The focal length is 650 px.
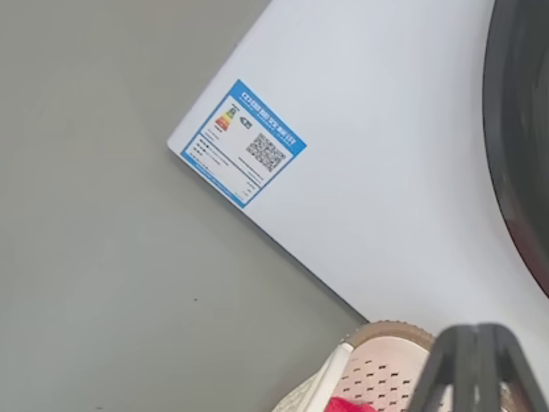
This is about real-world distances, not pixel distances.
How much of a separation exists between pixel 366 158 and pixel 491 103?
0.406ft

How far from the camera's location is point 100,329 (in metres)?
0.518

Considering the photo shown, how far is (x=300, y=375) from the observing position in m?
0.577

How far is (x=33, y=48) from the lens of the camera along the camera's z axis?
61.1 cm

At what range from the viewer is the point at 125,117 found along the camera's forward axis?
24.45 inches

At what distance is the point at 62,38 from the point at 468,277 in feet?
1.268

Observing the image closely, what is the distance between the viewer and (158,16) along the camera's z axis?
0.697 m

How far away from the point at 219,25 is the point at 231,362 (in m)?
0.361

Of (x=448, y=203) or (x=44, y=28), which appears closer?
(x=448, y=203)

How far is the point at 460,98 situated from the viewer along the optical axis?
43.5cm

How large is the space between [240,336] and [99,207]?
14.5 cm

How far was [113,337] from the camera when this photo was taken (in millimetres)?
519

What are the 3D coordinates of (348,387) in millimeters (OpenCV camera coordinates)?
(56, 147, 529)

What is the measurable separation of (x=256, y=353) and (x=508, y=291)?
0.218 m

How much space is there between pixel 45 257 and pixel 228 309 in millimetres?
137

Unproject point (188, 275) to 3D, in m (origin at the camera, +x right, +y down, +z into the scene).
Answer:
(-0.066, 0.058, 0.576)

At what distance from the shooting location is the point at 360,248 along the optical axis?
56.2cm

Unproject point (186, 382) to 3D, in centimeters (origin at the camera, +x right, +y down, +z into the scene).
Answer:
(-6.6, 13.5, 52.7)

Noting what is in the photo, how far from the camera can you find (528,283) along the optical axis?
490 millimetres
